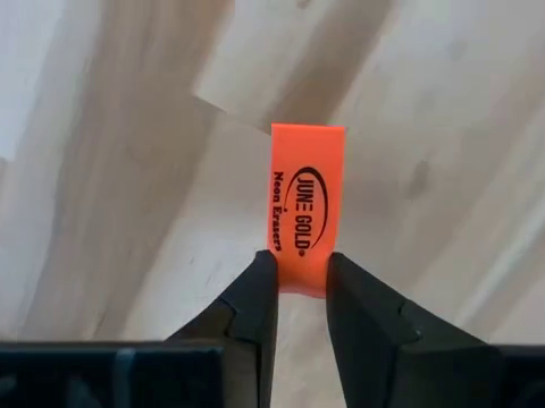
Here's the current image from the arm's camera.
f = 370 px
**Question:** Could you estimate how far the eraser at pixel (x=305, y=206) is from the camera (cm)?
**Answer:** about 9.7 cm

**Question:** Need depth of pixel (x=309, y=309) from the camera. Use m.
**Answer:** about 0.138 m

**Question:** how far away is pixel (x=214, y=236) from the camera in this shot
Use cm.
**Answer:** about 12.7 cm

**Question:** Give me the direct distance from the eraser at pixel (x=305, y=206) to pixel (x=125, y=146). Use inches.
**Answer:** about 2.4 in

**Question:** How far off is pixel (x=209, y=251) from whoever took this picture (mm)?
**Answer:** about 129 mm

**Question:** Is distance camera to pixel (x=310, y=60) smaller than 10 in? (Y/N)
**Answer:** Y

